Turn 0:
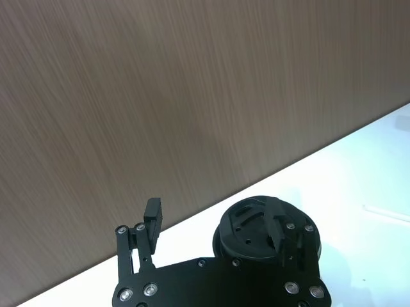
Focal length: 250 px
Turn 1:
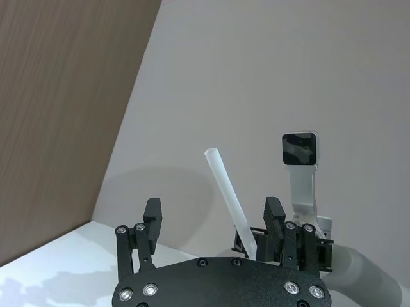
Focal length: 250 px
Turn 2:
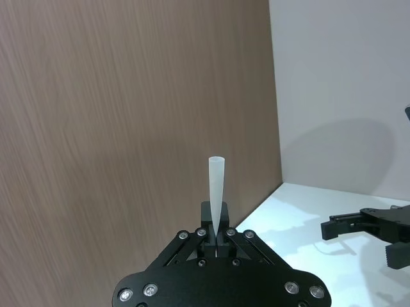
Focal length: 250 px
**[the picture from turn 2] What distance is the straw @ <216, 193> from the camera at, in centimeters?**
15

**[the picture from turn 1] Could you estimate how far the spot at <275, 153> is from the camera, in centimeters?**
70

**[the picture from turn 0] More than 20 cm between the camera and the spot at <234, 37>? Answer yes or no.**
yes

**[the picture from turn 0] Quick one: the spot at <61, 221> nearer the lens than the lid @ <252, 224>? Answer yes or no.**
no

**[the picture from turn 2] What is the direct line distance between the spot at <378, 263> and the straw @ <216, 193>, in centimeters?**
53

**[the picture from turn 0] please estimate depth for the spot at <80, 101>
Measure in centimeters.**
30

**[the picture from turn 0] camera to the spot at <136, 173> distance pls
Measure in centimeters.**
36

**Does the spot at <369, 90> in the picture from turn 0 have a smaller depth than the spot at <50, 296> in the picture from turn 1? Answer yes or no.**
no

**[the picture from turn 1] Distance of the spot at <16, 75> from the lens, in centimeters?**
34

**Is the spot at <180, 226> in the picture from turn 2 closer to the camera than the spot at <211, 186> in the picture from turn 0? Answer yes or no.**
no

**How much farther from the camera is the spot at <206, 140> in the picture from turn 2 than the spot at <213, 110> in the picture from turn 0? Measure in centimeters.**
20

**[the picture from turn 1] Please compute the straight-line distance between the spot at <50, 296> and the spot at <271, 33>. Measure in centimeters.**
77

